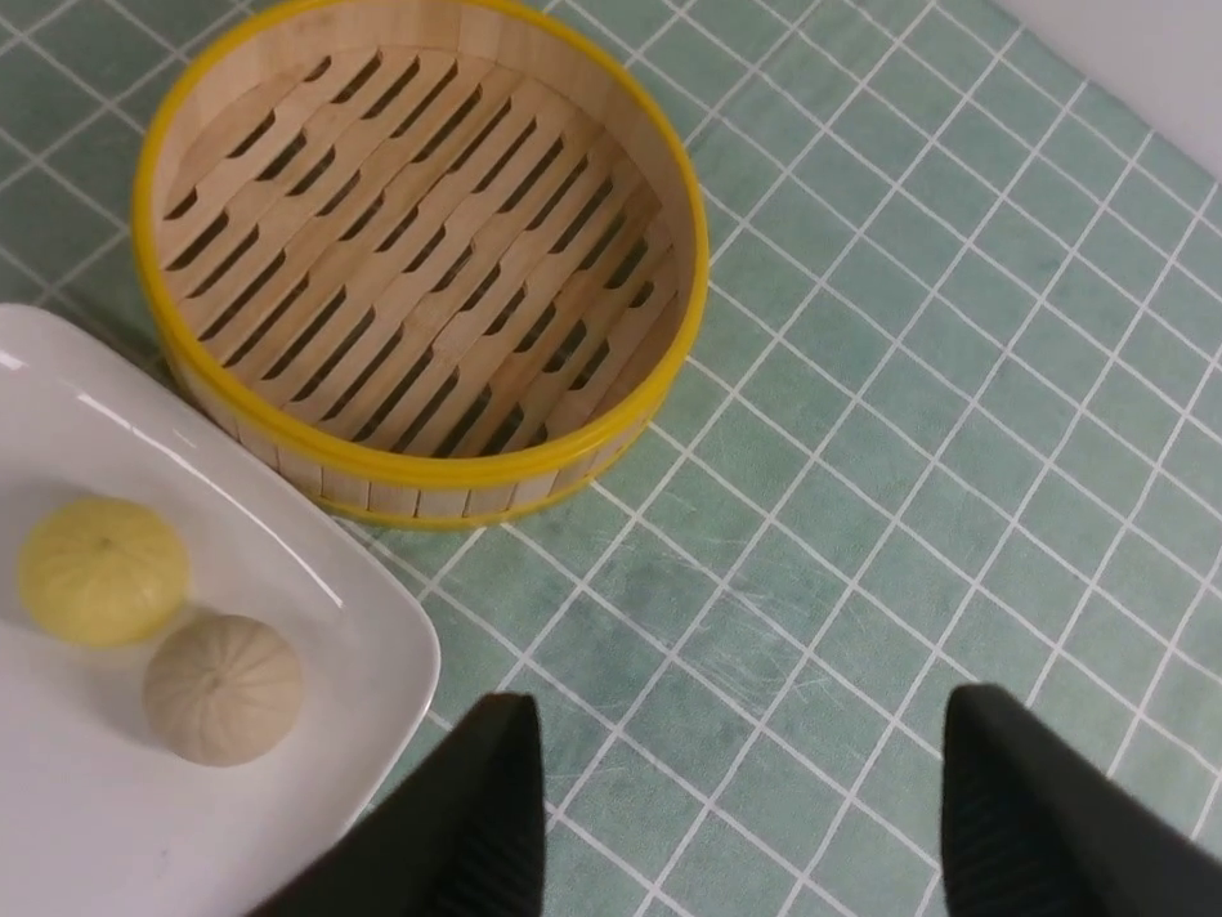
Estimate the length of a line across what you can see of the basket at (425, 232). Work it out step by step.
Real span: about 21.5 cm
Opposite edges: (138, 258), (707, 258)
Span in the image = 707 - 138 = 569 px
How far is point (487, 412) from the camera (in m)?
0.48
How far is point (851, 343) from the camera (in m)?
0.57
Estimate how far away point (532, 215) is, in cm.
51.8
